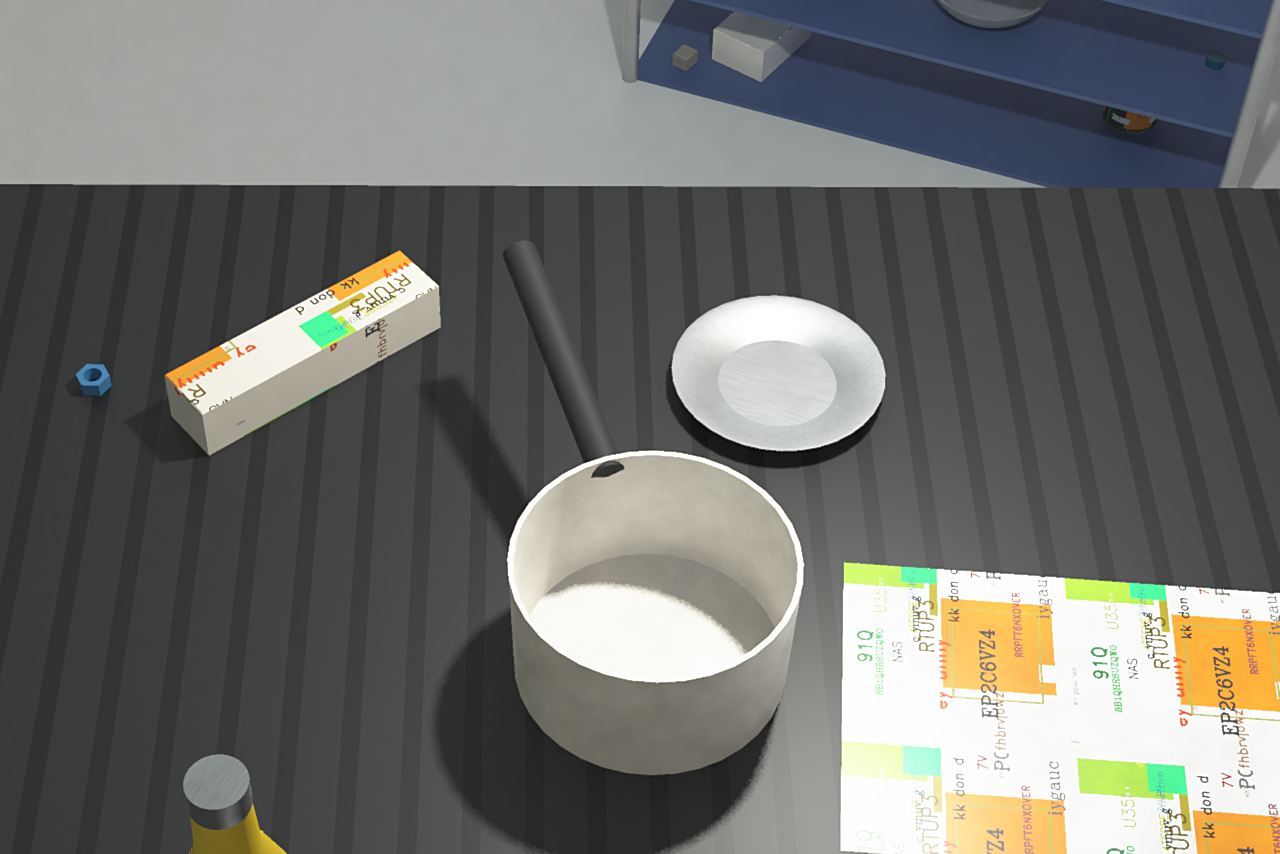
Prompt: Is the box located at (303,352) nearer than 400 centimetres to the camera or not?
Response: Yes.

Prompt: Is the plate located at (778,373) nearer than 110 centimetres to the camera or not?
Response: No.

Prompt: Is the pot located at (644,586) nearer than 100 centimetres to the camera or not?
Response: No.

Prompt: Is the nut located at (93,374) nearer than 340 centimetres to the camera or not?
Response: Yes.

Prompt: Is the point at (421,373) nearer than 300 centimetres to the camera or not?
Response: Yes.

